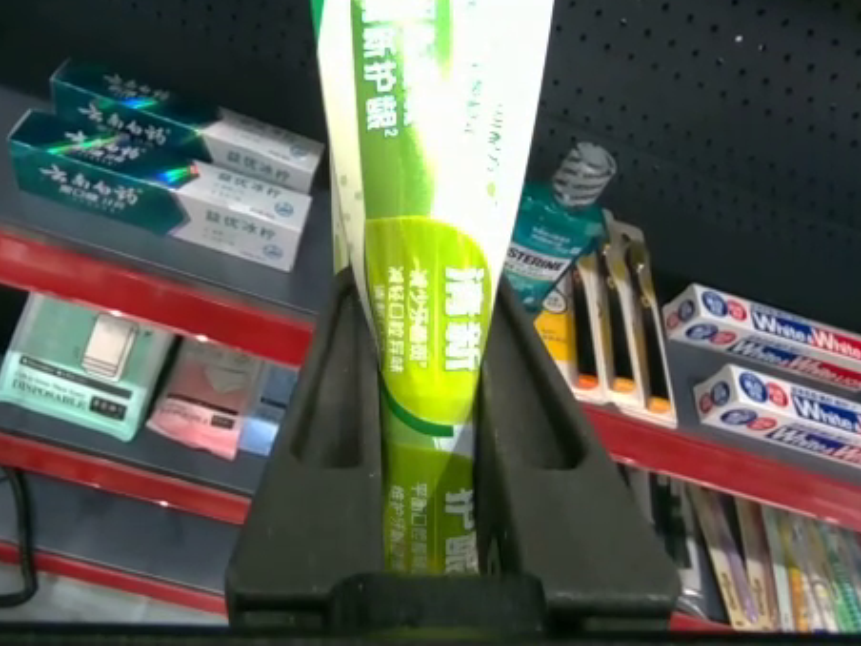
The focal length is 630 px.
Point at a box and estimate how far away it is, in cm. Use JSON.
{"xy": [88, 168], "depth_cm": 45.0}
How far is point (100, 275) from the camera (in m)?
0.46
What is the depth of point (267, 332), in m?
0.48
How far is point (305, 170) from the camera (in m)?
0.51
